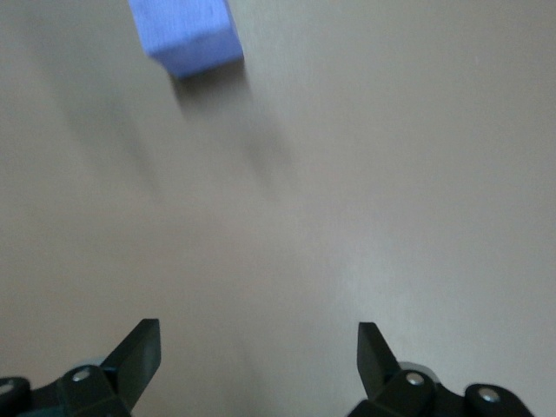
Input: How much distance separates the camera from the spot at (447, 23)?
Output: 26.9 cm
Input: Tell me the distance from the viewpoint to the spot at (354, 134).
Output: 28.2 cm
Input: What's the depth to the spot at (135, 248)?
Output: 29.7 cm
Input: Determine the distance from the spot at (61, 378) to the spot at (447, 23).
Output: 33.3 cm
